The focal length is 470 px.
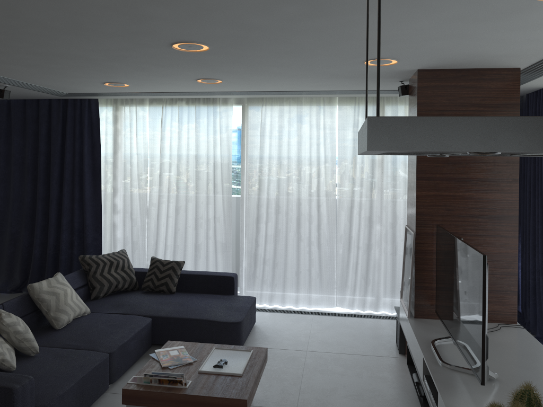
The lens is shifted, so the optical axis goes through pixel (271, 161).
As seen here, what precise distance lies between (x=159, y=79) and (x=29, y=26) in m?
1.80

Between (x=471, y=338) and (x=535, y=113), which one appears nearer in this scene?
(x=471, y=338)

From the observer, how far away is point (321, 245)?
561cm

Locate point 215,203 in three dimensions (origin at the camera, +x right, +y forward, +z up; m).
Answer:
(-0.70, 5.83, -0.52)

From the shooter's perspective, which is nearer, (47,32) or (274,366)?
(47,32)

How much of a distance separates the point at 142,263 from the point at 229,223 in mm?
1262

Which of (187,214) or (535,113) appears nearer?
(535,113)

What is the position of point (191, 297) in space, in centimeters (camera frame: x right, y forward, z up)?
(-85, 495, -144)

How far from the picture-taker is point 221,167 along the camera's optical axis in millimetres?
5846

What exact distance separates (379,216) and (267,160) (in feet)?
4.94

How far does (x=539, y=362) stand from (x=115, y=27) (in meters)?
3.38

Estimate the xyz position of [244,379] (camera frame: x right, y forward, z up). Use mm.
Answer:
(-176, 3087, -1434)

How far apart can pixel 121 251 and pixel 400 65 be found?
12.0 ft

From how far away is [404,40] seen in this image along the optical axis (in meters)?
2.95

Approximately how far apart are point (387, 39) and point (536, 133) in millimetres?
2297

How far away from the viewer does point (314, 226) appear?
5.68 meters

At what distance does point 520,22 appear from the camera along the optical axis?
2.54 meters

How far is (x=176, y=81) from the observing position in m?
4.62

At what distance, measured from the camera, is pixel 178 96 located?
18.7 feet

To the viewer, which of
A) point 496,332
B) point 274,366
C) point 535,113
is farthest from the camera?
point 535,113

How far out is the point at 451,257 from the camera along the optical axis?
127 inches

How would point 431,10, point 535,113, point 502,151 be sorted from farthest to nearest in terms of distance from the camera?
point 535,113
point 431,10
point 502,151

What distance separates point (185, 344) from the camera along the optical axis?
366 cm
